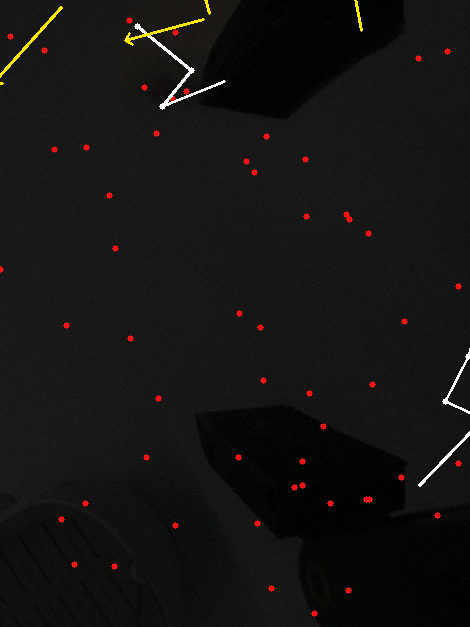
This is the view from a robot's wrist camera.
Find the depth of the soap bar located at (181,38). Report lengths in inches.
approximately 7.3 inches
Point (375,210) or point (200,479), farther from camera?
point (200,479)
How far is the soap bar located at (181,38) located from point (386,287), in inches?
approximately 5.7 inches
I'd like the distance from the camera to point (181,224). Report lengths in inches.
approximately 8.5 inches
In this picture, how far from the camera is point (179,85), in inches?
approximately 8.1 inches
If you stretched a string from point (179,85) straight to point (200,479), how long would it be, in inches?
approximately 7.6 inches
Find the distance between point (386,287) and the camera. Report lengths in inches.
approximately 6.8 inches
